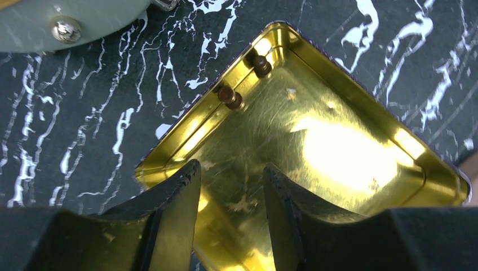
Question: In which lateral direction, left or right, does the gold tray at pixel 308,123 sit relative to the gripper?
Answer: With the gripper as reference, the gold tray at pixel 308,123 sits to the right.

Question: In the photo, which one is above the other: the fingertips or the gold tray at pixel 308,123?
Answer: In the photo, the gold tray at pixel 308,123 is above the fingertips.

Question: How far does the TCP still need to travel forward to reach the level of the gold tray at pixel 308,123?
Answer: Measured along the approach axis, the fingertips are short of the gold tray at pixel 308,123 by 2.5in.

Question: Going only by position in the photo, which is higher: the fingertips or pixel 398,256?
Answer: In the photo, the fingertips appear higher than pixel 398,256.

